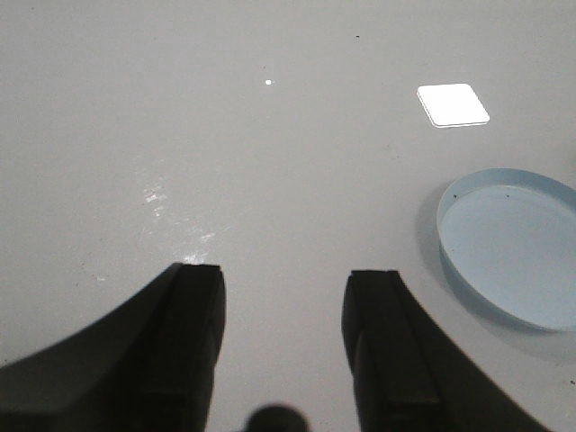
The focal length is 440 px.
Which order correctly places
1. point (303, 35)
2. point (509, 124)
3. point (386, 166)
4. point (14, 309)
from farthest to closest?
1. point (303, 35)
2. point (509, 124)
3. point (386, 166)
4. point (14, 309)

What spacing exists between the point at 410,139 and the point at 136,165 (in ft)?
1.055

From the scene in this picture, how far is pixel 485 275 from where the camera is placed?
421 mm

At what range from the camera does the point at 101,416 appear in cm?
6.6

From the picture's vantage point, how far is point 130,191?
462 millimetres

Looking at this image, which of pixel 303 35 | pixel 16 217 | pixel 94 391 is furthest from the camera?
pixel 303 35

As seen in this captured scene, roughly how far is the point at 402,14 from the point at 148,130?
0.461 meters

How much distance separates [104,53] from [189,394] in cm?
63.1

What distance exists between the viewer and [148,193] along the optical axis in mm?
462

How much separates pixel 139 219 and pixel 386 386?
402mm

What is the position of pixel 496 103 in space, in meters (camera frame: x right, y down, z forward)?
(0.275, -0.122, 0.589)

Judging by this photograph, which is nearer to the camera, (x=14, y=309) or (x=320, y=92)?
(x=14, y=309)

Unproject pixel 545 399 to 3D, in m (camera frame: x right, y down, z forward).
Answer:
(0.205, 0.162, 0.353)

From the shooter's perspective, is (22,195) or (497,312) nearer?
(497,312)

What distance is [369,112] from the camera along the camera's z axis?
0.564 metres

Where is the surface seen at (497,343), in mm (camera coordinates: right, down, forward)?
(178, 126, 380)

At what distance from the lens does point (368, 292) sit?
0.104 meters

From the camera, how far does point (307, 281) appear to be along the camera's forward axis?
16.03 inches

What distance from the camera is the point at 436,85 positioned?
609mm

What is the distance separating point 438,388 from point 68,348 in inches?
2.45

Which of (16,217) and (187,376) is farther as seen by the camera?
(16,217)

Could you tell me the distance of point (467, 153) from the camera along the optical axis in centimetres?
52.7

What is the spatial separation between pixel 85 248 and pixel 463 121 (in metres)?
0.460
